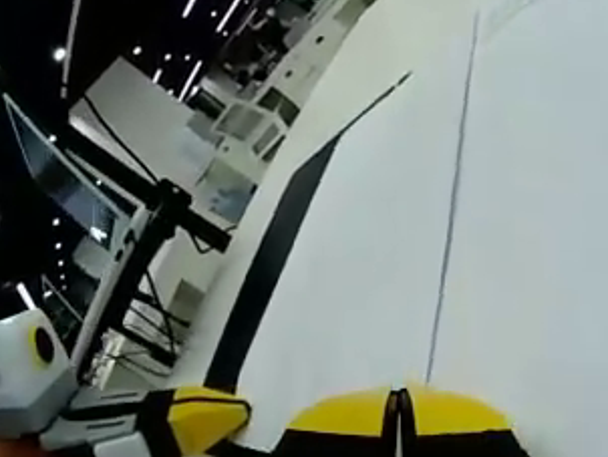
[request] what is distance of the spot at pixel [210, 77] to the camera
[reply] 5.314 m
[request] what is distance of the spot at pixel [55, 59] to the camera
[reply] 3.497 m
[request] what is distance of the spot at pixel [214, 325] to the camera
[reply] 0.440 m
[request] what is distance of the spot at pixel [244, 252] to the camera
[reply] 0.498 m
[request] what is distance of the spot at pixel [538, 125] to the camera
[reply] 0.139 m
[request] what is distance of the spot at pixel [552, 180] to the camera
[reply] 0.118 m
